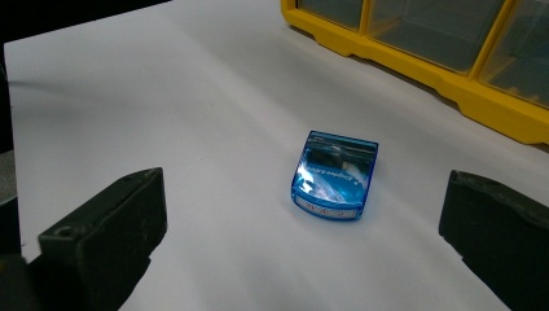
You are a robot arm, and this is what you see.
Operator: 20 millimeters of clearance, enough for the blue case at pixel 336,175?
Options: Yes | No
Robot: No
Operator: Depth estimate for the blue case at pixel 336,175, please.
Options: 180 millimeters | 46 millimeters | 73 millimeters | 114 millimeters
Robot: 180 millimeters
